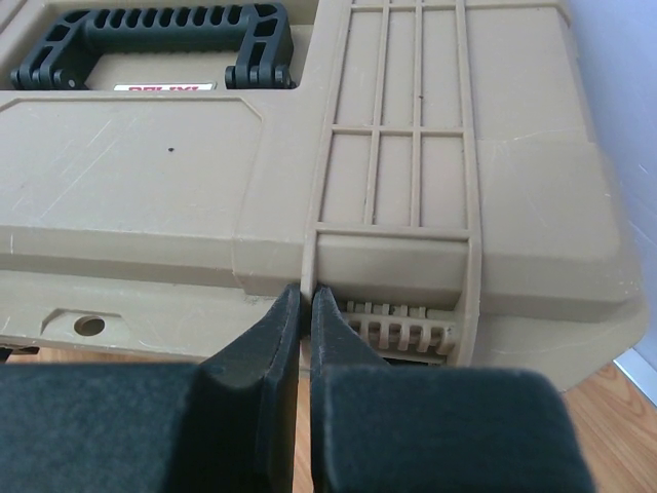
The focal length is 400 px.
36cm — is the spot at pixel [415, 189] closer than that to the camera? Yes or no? yes
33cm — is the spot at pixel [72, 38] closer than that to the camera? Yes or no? yes
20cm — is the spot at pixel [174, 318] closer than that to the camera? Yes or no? yes
